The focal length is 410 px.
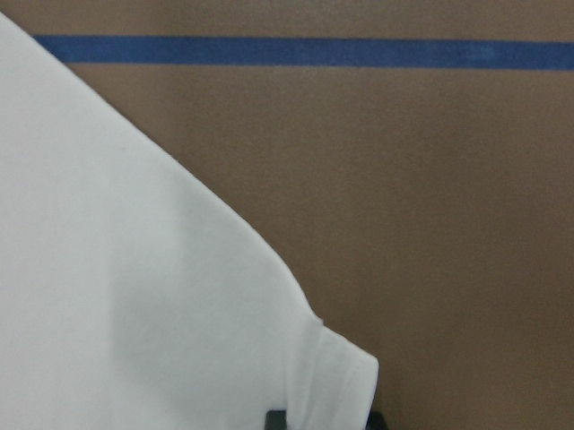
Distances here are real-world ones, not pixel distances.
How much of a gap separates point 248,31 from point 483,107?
0.09 meters

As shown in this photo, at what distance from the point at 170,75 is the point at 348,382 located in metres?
0.13

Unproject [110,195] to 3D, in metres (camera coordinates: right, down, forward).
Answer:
(-0.065, -0.007, 0.152)

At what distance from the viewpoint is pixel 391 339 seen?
15.2 cm

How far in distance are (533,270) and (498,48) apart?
3.20 inches

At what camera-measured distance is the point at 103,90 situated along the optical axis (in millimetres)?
151

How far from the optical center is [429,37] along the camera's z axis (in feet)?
0.49

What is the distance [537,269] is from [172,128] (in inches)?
5.60

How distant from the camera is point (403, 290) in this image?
15.1 cm

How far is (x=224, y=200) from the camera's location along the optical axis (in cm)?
15.2

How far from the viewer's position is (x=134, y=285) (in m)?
0.15

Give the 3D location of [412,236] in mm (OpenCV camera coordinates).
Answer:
(45, 8, 151)

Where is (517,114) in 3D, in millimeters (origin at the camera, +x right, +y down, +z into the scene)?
(82, -36, 149)

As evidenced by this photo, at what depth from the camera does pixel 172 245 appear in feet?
0.50

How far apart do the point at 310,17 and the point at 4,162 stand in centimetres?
12.4

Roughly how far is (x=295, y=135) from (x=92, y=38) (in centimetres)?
8.2

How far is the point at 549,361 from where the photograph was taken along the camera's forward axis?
0.15m

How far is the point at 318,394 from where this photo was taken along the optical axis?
14.8cm
